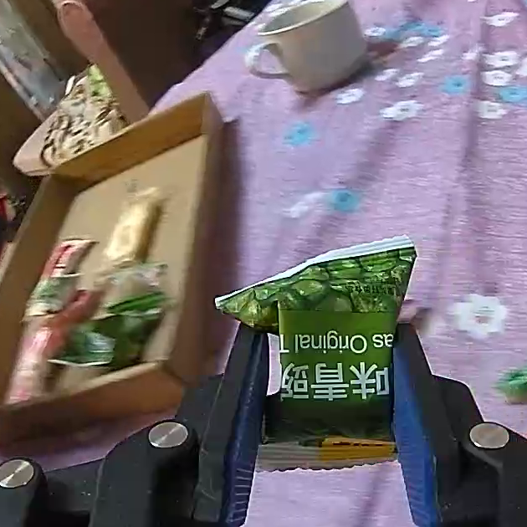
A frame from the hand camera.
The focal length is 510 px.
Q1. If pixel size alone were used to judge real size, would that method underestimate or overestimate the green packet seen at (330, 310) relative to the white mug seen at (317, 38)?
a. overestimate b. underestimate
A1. a

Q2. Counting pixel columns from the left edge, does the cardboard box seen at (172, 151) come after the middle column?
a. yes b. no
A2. b

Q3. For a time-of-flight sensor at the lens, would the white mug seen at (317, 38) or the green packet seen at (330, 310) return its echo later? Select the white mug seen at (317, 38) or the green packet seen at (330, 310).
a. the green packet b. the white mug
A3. b

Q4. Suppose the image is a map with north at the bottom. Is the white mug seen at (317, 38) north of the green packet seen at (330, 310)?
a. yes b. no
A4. b

